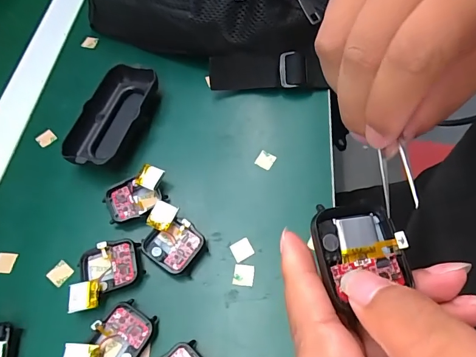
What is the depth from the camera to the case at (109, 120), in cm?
35.5
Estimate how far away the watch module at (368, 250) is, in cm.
15.6
